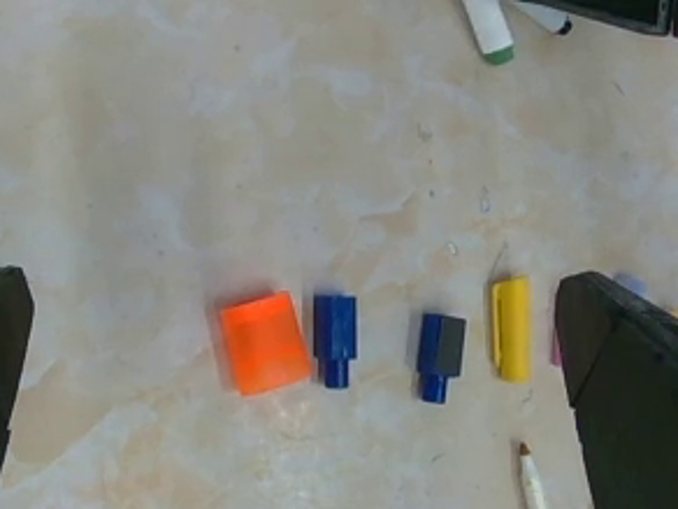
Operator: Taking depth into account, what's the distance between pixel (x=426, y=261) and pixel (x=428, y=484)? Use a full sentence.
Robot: The distance of pixel (x=426, y=261) from pixel (x=428, y=484) is about 84 millimetres.
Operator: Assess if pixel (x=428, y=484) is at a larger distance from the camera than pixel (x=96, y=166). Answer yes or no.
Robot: Yes
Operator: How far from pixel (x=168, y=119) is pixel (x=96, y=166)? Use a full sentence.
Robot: As the crow flies, pixel (x=96, y=166) to pixel (x=168, y=119) is 31 millimetres.
